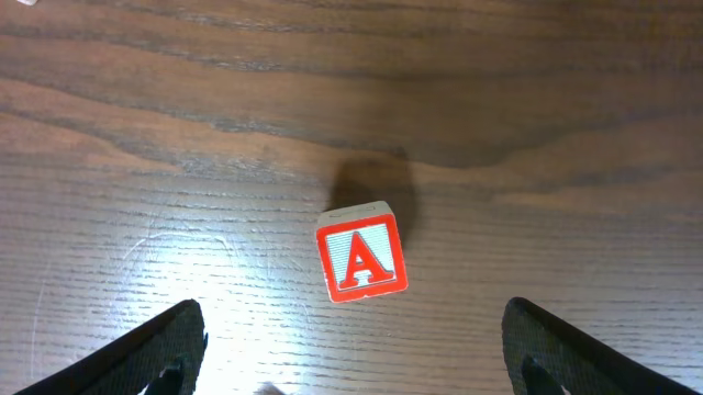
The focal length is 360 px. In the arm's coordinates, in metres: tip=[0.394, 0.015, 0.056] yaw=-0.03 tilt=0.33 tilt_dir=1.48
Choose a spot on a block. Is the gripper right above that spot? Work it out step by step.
Block: at (357, 229)
Going straight down, the gripper lands at: (346, 281)
Error right in the picture ~ 0.004 m
Error up in the picture ~ 0.020 m
Picture right, in the arm's axes = (cos(yaw), sin(yaw)) = (cos(-0.03), sin(-0.03)) = (1.000, -0.030)
Picture up, in the arm's axes = (-sin(yaw), cos(yaw)) = (0.030, 1.000)
Move = error right * picture right + error up * picture up = 0.004 * (1.000, -0.030) + 0.020 * (0.030, 1.000) = (0.005, 0.020) m
Target = tip + move = (0.394, 0.015) + (0.005, 0.020) = (0.399, 0.035) m
Distance to move = sqrt(0.005**2 + 0.020**2) = 0.021 m
Lined up (within 0.02 m)? 0.021 >= 0.02, so no
